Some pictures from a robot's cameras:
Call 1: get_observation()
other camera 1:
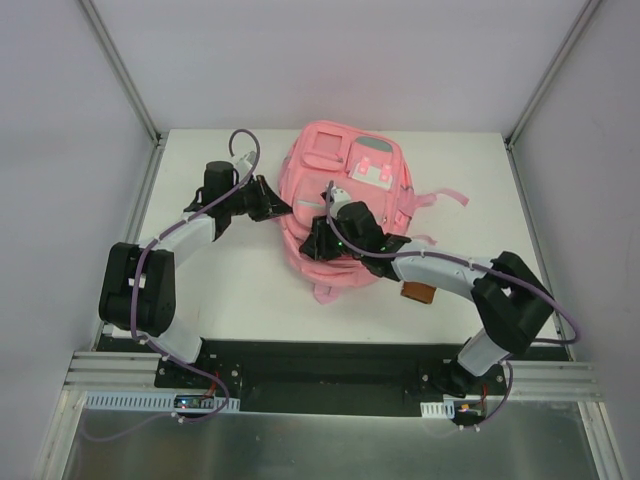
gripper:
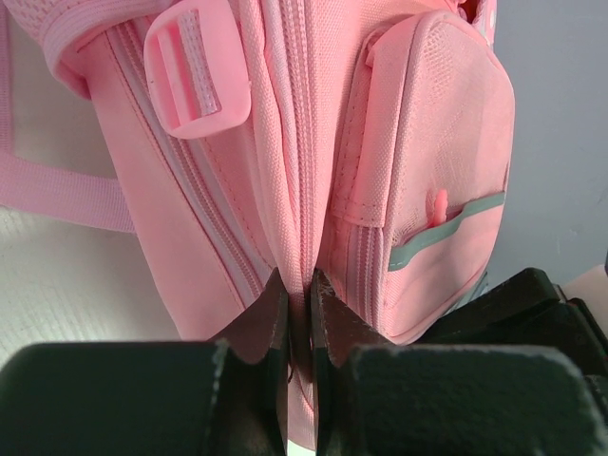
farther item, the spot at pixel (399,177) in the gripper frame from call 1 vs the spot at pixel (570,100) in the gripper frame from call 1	spot at pixel (570,100) in the gripper frame from call 1
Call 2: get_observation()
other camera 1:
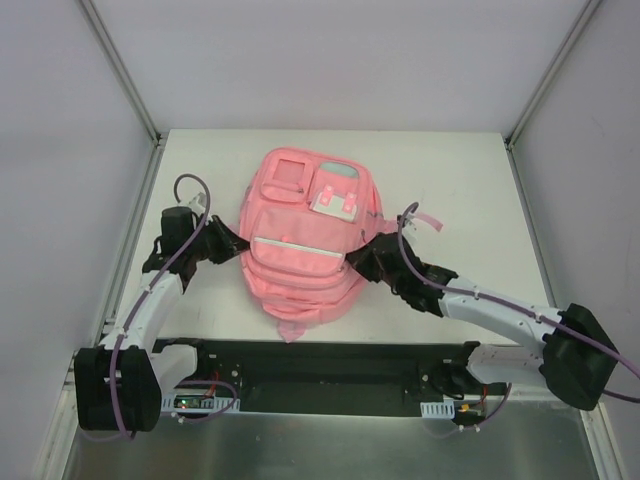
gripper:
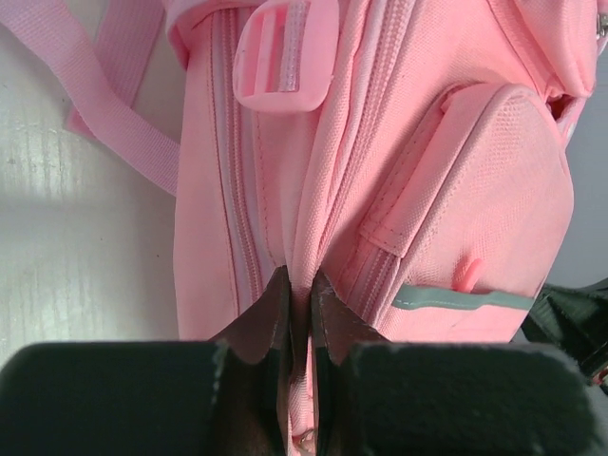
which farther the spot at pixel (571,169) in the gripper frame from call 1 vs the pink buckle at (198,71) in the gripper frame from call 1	spot at pixel (571,169) in the gripper frame from call 1
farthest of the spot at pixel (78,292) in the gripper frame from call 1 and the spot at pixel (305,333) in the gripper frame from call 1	spot at pixel (78,292) in the gripper frame from call 1
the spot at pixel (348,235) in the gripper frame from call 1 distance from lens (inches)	6
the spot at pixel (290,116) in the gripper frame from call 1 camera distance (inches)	4
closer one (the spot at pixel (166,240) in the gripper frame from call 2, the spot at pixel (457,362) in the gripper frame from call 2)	spot at pixel (457,362) in the gripper frame from call 2
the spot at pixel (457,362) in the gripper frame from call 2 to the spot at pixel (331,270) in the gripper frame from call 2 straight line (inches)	4
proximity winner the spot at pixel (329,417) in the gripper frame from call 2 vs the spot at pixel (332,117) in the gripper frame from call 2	spot at pixel (329,417) in the gripper frame from call 2
